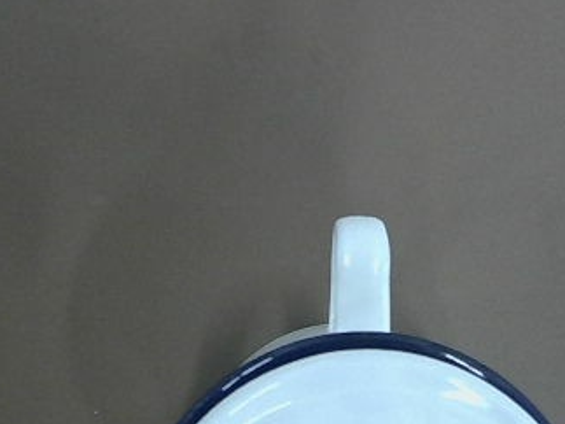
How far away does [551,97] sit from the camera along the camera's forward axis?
0.933ft

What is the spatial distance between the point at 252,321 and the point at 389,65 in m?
0.102

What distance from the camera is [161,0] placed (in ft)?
0.948

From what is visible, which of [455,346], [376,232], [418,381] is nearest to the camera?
[418,381]

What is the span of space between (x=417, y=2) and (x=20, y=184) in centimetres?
15.3

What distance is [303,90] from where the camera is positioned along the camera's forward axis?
28.6cm

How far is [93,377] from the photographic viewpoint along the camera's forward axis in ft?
0.927

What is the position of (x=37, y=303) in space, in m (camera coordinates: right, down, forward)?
(-0.084, 0.031, 0.284)

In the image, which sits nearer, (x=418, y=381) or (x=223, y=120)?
(x=418, y=381)

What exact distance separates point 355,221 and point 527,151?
9.0 cm

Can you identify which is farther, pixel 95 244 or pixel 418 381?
pixel 95 244

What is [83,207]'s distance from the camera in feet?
0.937

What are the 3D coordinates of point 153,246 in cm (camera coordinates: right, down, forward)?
(-4.5, 1.2, 28.5)

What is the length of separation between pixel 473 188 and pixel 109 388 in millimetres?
143

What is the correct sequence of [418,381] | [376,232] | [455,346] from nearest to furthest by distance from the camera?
[418,381], [376,232], [455,346]

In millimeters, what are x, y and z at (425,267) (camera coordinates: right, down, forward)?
(50, 19, 282)

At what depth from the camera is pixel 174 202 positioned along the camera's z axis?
0.936 ft

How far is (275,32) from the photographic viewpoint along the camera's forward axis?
0.944 ft

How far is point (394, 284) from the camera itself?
0.927ft

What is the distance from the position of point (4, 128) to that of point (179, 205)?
0.219 ft

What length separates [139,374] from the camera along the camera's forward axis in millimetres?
282

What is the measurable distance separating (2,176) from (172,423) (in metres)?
0.103

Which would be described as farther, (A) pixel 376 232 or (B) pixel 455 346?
(B) pixel 455 346
